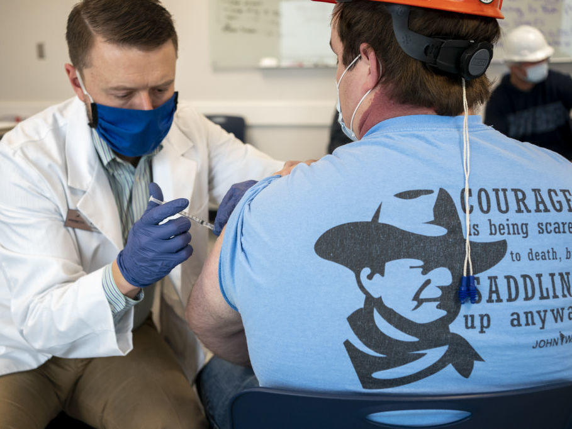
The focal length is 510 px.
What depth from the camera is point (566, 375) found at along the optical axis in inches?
30.8

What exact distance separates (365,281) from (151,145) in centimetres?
84

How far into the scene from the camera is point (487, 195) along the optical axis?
2.39 feet

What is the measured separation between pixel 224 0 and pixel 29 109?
188 cm

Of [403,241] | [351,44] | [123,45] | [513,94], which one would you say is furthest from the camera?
[513,94]

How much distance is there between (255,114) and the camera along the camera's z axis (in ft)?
12.8

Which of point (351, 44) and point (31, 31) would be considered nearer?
point (351, 44)

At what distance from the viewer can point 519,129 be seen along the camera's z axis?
3.49 m

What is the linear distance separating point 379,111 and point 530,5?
3284mm

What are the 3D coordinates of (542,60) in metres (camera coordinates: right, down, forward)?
(1.63, -0.98, 3.26)

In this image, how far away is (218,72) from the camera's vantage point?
12.8 ft

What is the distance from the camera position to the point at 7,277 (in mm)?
1189

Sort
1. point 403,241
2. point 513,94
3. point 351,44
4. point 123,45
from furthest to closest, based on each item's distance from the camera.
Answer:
point 513,94
point 123,45
point 351,44
point 403,241

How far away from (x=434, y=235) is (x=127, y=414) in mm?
909

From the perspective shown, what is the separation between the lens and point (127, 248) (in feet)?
3.51

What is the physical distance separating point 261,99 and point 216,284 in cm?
316

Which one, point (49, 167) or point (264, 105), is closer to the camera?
point (49, 167)

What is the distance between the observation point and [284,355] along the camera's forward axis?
2.47 feet

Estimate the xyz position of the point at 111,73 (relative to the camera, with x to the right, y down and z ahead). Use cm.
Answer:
(-42, -34, 124)

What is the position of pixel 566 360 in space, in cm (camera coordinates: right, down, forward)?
(42, 22, 77)

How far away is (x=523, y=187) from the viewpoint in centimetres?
75

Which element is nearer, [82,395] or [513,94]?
[82,395]

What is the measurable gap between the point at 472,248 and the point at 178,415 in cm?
87
